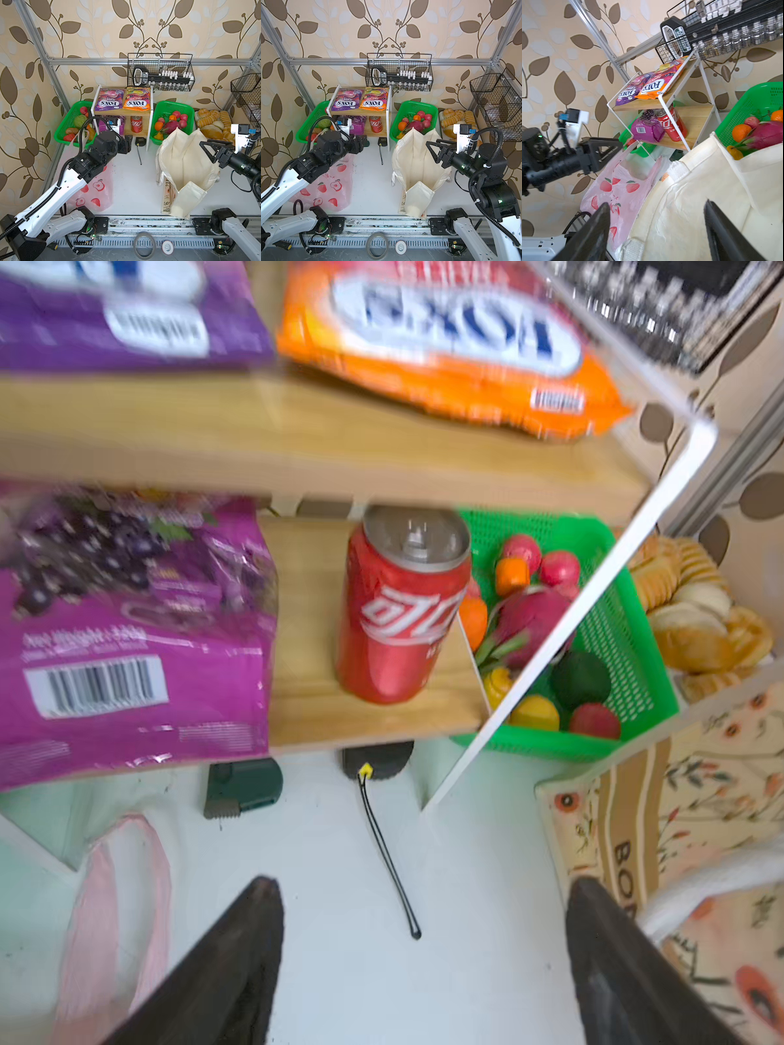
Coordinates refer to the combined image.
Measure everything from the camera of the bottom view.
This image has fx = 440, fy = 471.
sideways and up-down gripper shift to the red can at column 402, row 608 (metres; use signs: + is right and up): (-0.009, 0.012)
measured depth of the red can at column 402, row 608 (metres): 0.210
